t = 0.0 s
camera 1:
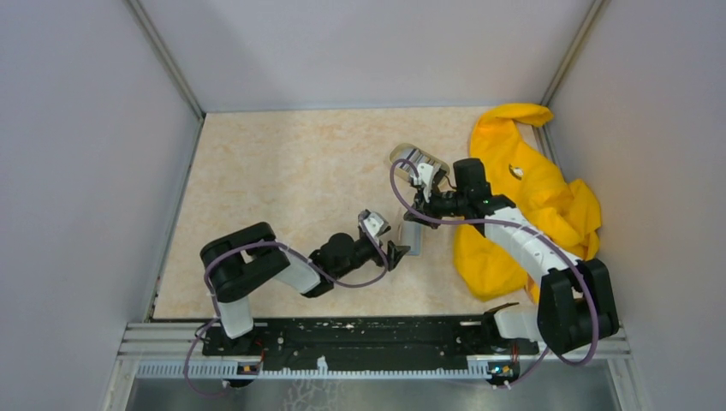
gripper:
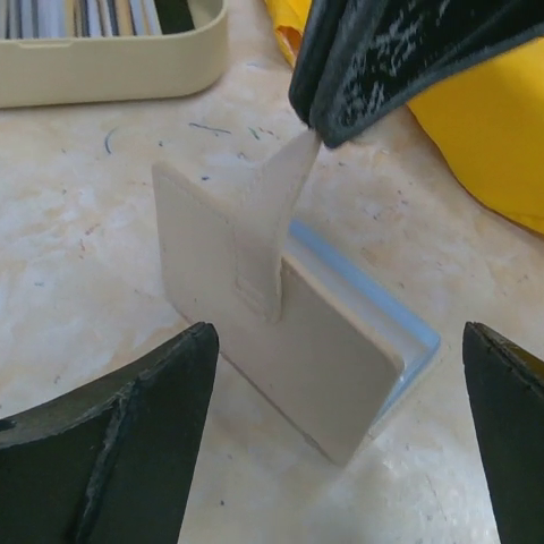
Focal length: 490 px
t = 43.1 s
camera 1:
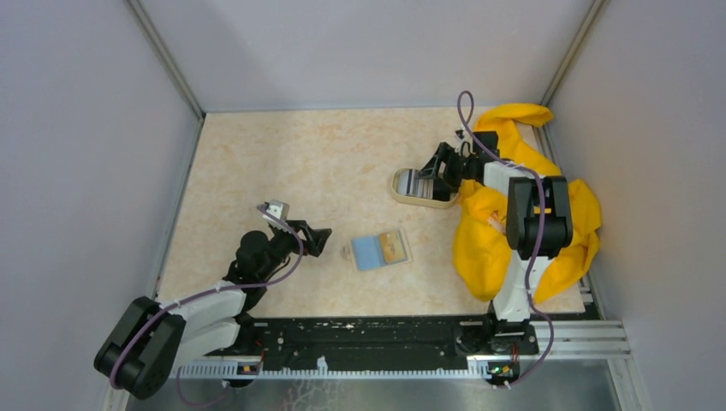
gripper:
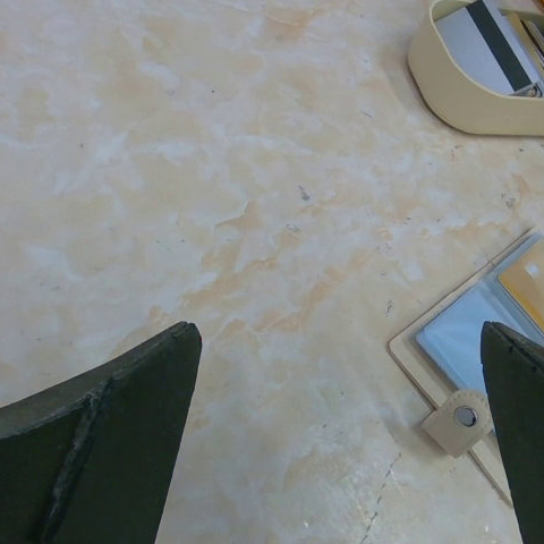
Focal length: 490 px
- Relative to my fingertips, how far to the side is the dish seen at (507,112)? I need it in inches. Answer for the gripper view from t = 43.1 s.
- Right by 4.7 in
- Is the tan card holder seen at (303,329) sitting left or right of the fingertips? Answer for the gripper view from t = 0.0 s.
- Left
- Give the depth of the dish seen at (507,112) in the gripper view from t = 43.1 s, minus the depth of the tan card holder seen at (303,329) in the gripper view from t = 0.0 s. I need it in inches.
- 7.6 in
